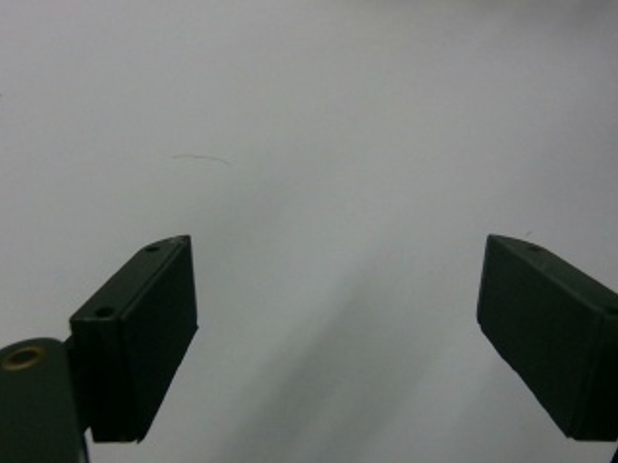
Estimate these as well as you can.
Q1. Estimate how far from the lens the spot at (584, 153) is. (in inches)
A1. Around 8.1 in

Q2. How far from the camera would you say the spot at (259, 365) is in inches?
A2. Around 6.1 in

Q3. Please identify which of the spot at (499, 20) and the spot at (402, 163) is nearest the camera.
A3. The spot at (402, 163)

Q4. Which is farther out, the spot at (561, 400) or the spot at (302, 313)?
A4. The spot at (302, 313)

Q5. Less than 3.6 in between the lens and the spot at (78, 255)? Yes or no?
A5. No

